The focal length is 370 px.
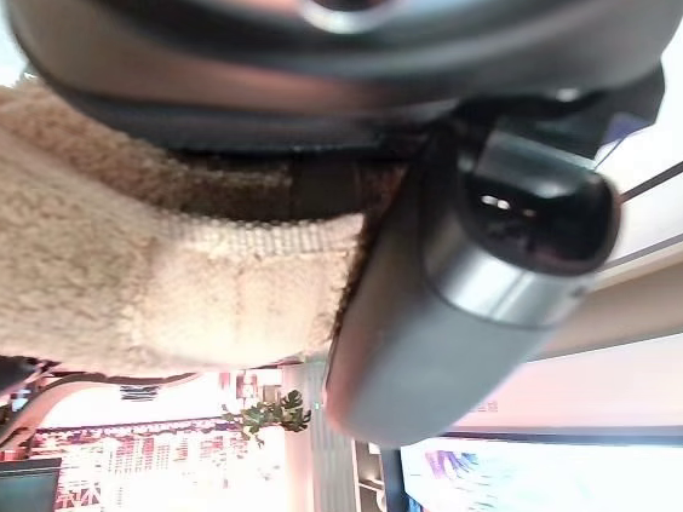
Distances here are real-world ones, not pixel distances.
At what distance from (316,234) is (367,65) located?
31 mm

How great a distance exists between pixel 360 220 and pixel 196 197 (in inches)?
1.39

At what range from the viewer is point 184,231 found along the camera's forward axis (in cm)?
7.0

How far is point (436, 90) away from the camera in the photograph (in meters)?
0.052

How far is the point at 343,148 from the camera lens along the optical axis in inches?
2.75

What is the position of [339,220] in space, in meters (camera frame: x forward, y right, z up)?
(0.071, 0.000, 0.007)

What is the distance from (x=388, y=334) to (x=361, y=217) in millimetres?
24

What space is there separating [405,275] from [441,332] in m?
0.012

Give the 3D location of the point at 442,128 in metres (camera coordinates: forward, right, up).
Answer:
(0.058, 0.016, 0.020)

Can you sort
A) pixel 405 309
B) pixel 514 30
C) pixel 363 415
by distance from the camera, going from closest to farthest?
pixel 514 30 → pixel 405 309 → pixel 363 415

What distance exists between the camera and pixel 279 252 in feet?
0.231

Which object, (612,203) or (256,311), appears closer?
(612,203)

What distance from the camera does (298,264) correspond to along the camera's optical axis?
0.238ft

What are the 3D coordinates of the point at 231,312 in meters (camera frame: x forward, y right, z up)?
(0.076, -0.023, -0.012)

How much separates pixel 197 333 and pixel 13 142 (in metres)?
0.051

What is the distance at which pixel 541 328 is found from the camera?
0.061 meters

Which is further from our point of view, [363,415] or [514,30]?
[363,415]

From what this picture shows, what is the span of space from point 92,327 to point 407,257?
65 millimetres

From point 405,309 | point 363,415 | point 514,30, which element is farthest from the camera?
point 363,415

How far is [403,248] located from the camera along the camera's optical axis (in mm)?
62

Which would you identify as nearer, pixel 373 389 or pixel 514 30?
pixel 514 30

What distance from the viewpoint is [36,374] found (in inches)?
5.66

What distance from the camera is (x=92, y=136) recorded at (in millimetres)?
73
